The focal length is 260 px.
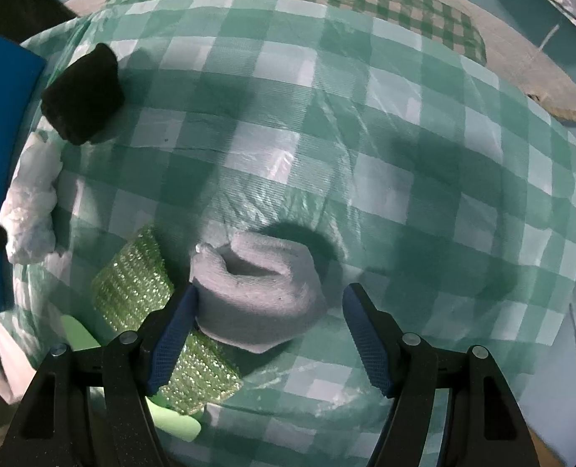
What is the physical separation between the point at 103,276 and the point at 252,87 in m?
0.15

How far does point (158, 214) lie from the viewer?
0.14 meters

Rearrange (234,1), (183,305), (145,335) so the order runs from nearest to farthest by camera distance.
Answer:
1. (145,335)
2. (183,305)
3. (234,1)

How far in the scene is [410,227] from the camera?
132 millimetres

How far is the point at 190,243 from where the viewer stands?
0.14 m

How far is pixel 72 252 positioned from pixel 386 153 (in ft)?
0.73

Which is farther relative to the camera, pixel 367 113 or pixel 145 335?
pixel 367 113

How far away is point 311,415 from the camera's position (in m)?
0.14

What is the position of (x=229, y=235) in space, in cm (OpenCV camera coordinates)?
(-3.2, 0.1, 13.8)

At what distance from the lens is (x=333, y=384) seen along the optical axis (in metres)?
0.14

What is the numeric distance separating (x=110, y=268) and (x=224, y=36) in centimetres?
16.6

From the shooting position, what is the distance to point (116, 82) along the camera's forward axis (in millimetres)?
115

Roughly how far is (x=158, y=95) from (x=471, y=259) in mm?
224

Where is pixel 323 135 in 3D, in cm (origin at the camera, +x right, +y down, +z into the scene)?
(2.0, -5.2, 13.2)

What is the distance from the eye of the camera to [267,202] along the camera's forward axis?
0.445ft

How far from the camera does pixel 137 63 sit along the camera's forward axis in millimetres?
133

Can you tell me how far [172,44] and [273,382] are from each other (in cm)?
23.7

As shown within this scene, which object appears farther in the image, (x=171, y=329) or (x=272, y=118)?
(x=272, y=118)

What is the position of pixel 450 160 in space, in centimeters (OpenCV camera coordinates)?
(9.9, -4.2, 12.8)

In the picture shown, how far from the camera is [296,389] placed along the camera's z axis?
0.462ft

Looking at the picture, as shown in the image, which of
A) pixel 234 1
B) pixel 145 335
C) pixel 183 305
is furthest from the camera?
pixel 234 1

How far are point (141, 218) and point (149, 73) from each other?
10.2cm

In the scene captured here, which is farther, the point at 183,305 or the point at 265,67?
the point at 265,67
